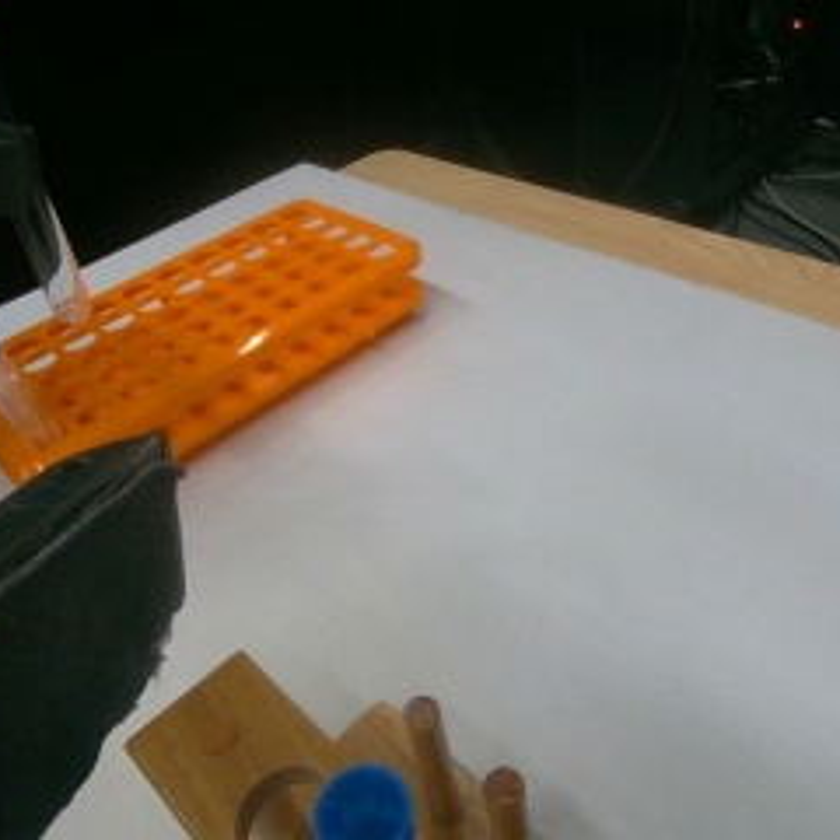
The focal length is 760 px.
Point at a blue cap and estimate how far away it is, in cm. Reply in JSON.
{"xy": [372, 803], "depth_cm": 12.6}
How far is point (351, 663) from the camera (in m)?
0.290
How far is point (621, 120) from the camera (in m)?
1.559
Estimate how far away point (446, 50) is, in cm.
160.7
